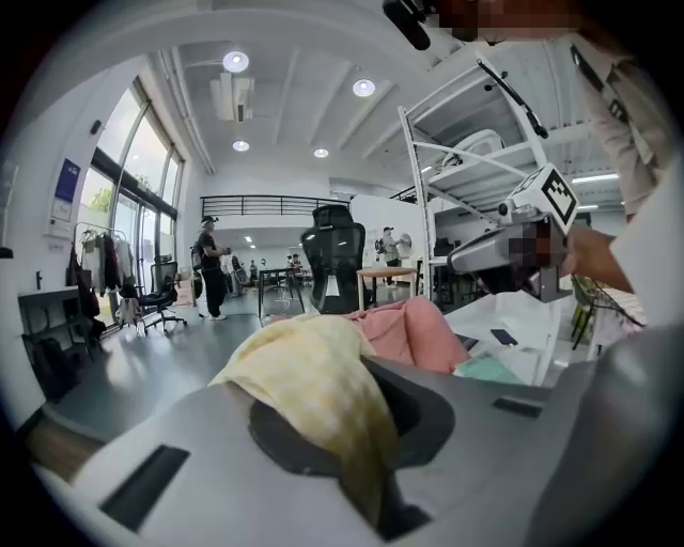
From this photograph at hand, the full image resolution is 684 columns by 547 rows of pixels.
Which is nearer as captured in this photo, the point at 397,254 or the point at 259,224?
the point at 397,254

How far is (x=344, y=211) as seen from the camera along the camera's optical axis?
1149mm

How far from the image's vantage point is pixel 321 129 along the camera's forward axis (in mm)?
4807

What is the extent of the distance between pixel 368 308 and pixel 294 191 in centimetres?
632.3

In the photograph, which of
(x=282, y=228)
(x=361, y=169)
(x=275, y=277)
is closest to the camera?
(x=275, y=277)

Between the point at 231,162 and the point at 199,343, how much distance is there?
656.4 cm

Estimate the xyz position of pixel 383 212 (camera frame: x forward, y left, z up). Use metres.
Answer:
(5.318, -1.353, 2.143)

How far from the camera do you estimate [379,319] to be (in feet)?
1.94

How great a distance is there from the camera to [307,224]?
20.762 ft

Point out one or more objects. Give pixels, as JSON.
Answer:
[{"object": "cloth", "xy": [311, 374]}]

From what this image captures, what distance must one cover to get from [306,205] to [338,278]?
5.96m

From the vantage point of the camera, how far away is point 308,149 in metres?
5.79

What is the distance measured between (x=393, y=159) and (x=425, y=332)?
8.83m

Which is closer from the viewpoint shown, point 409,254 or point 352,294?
point 352,294

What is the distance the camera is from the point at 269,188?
217.09 inches

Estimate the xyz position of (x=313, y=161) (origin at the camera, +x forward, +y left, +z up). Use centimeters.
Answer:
(600.6, 129.5, 476.8)

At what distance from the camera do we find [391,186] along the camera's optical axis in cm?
783.8

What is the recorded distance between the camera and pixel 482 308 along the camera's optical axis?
948 mm
